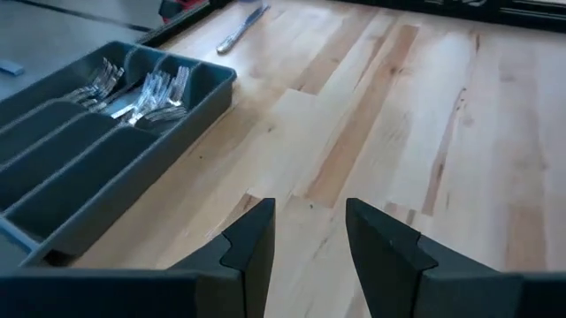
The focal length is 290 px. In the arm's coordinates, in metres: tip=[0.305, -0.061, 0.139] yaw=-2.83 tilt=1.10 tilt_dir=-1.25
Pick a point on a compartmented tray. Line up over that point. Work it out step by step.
Compartmented tray: pixel (83, 162)
Where the gripper would land: (303, 317)
Gap right in the image ≈ -0.210 m
Gap up in the image ≈ 0.128 m
Image right, in the arm's axes = (cos(yaw), sin(yaw)) = (cos(-2.83), sin(-2.83)) = (-0.952, -0.307)
Image up, in the arm's axes = (-sin(yaw), cos(yaw)) = (0.307, -0.952)
Move = gap right · image right + gap up · image up = -0.210 · (-0.952, -0.307) + 0.128 · (0.307, -0.952) = (0.239, -0.057) m
New position = tip + move = (0.305, -0.061) + (0.239, -0.057) = (0.544, -0.118) m
Length of the move = √(0.239² + (-0.057)²) = 0.246 m
Lined up before the move (within 0.02 m)? 0.246 ≥ 0.02, so no
